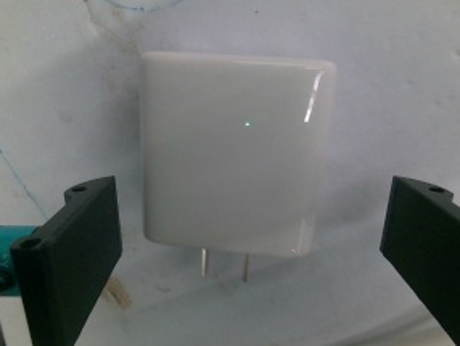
Can the hand, opened 66 mm, get around the white charger block?
yes

what is distance of the white charger block to the camera
Tell me briefly.
The estimated depth of the white charger block from the camera is 90 mm.

